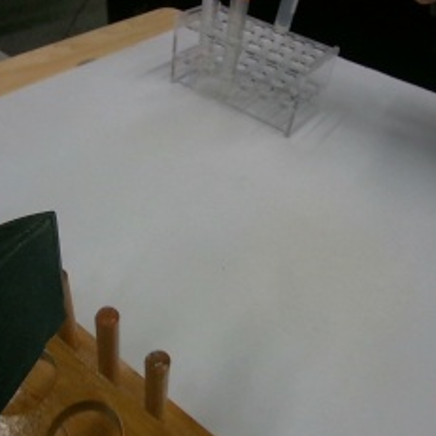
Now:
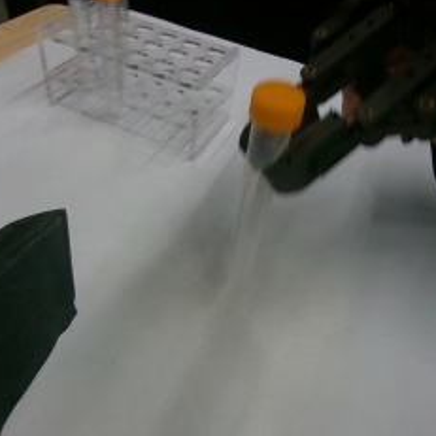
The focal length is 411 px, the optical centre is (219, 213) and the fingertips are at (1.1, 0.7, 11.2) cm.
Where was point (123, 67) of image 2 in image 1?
[240, 54]
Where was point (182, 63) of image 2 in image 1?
[290, 55]
